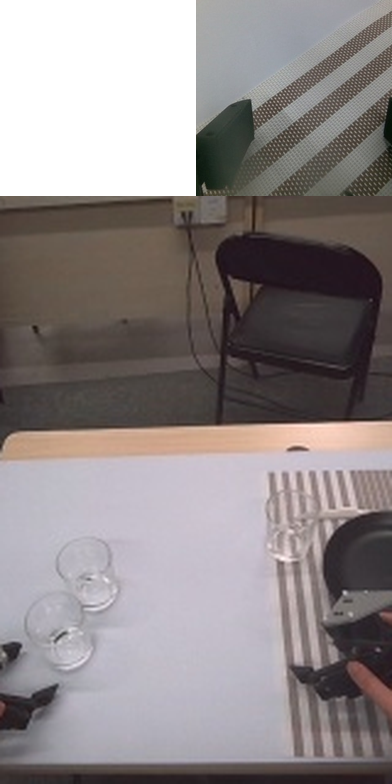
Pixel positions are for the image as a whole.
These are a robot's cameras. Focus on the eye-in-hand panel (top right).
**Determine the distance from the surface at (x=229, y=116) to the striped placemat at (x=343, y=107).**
Around 6.8 centimetres.

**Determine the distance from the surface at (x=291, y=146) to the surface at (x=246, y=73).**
Around 6.2 centimetres.

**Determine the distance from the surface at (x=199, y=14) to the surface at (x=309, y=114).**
Around 13.7 centimetres.

